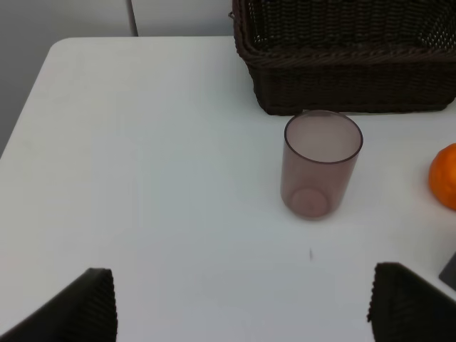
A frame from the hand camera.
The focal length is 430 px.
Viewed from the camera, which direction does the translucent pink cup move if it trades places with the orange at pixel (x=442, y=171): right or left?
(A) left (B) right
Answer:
(B) right
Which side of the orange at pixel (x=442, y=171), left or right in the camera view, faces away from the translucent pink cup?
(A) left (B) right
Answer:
(B) right
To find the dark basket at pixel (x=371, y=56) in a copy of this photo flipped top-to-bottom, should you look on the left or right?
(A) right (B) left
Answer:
(A) right
